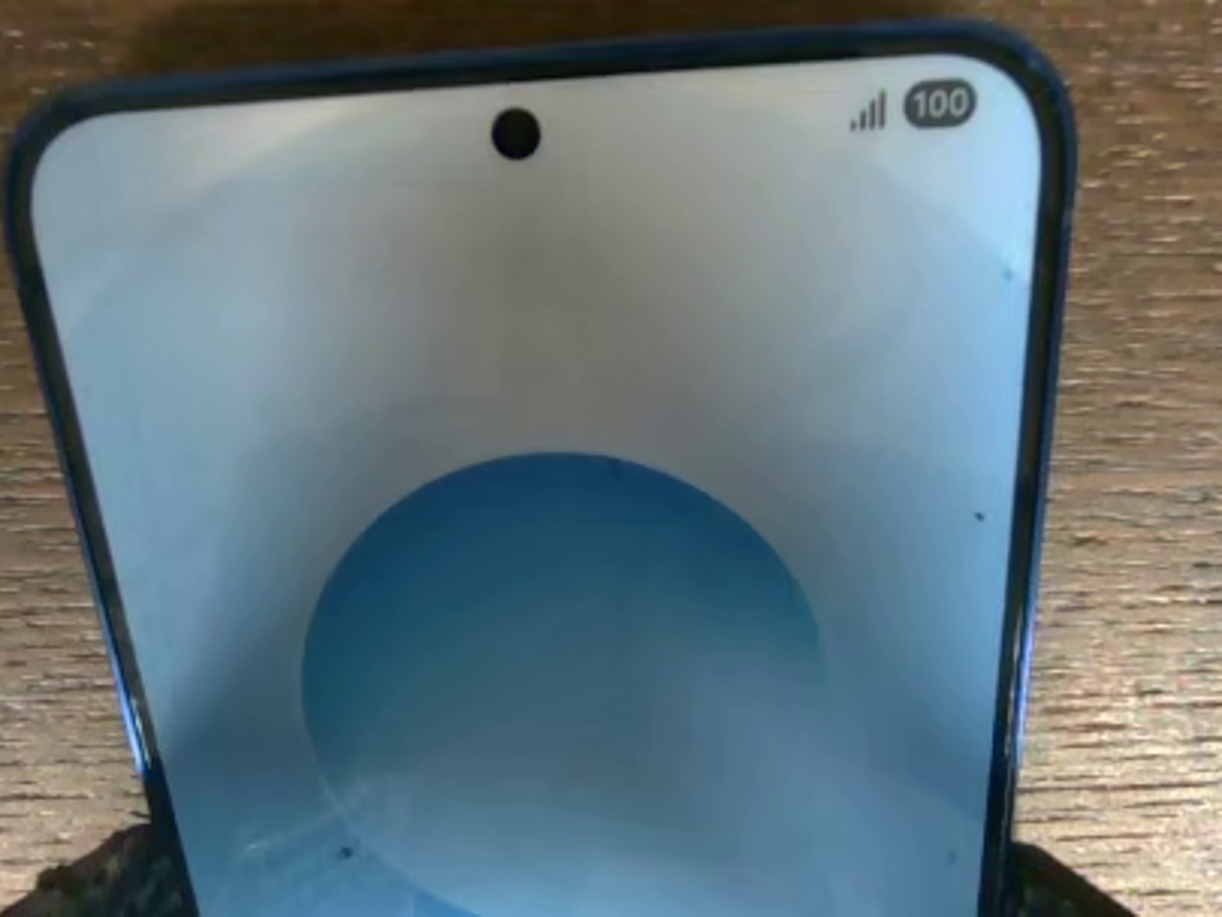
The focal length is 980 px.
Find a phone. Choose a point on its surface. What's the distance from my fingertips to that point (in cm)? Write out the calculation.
Where the fingertips would meet: at (598, 892), depth ≈ 9.5 cm
Phone: at (541, 336), depth ≈ 7.1 cm
Forward = object depth − fingertip depth = 7.1 − 9.5 = -2.4 cm
Right of the fingertips ≈ -0.4 cm
Down from the fingertips ≈ -4.9 cm
Straight-line distance = √(forward² + right² + down²) = √((-2.4)² + (-0.4)² + (-4.9)²) = 5.5 cm
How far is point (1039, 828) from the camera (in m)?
0.10
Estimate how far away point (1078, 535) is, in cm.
8.6
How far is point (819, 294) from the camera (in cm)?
6.9
